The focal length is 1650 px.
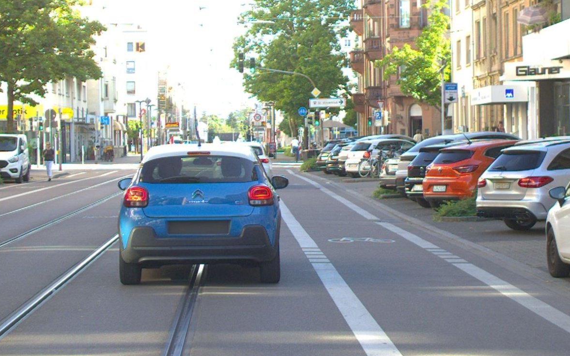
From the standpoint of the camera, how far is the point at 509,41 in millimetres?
78855

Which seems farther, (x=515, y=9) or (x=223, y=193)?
(x=515, y=9)

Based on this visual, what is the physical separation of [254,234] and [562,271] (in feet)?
12.9

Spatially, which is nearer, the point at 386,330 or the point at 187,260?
the point at 386,330

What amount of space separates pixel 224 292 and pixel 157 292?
0.66m

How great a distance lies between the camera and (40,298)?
1554 cm

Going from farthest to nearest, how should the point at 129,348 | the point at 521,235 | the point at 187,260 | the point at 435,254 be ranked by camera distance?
1. the point at 521,235
2. the point at 435,254
3. the point at 187,260
4. the point at 129,348

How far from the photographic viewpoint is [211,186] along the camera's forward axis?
16.5 m

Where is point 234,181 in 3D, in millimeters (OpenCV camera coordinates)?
(-506, 34, 16559)

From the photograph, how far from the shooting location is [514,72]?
249ft

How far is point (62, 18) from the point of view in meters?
60.4

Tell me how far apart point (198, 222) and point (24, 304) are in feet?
7.06

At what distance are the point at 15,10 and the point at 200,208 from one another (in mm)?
55374

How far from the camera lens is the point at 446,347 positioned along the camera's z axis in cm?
1202

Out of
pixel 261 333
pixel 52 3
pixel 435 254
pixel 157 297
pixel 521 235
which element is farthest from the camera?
pixel 52 3

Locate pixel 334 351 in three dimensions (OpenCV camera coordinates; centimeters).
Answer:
(35, 122, 1166)

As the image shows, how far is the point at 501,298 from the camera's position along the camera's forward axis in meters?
15.8

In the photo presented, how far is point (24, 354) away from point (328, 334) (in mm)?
2476

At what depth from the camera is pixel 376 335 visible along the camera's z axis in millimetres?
12651

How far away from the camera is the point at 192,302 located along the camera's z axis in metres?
15.1

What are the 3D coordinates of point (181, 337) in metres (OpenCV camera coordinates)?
(-0.79, 1.21, 12.60)

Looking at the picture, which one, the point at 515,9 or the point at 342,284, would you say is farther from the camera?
the point at 515,9

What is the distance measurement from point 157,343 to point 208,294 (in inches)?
146
